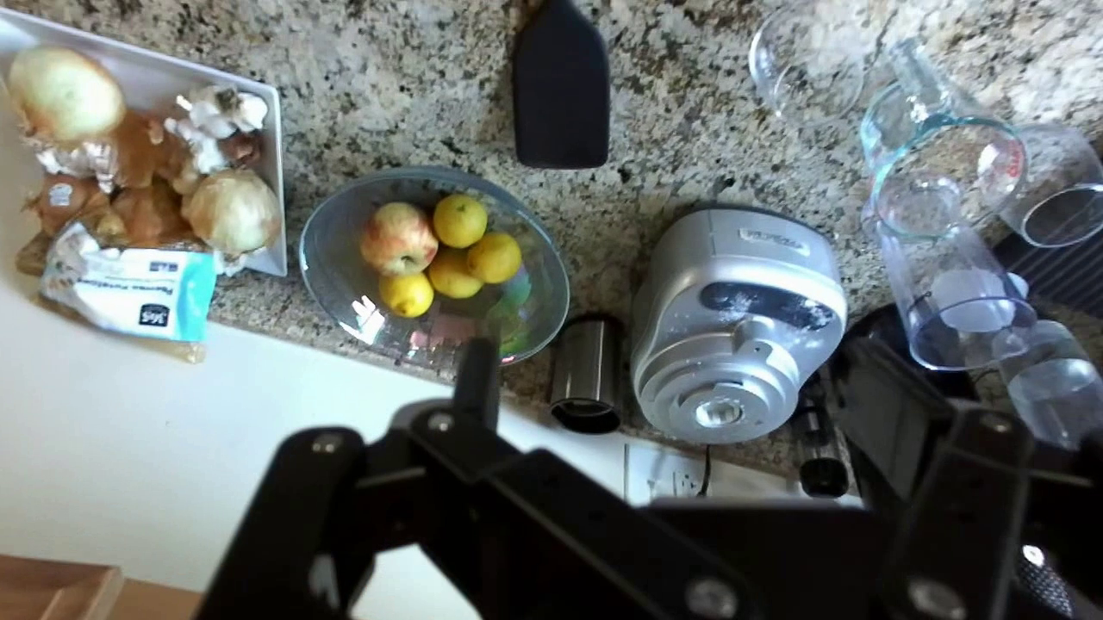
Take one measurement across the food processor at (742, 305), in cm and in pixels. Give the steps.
Actual size ~ 28.0 cm
Endpoints: (687, 442), (779, 215)
Size in pixels = sqrt((779 - 687)**2 + (442 - 215)**2) = 245 px
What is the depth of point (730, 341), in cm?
65.0
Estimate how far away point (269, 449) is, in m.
0.71
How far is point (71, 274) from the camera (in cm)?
66.1
